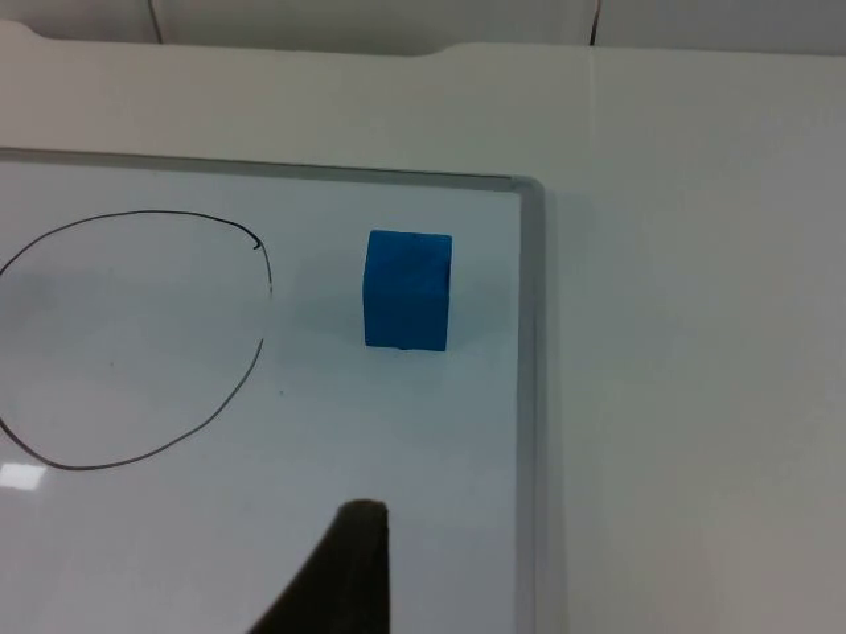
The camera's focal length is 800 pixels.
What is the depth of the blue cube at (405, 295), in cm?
46.9
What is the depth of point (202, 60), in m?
0.694
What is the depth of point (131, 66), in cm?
68.6
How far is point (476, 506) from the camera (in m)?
0.409
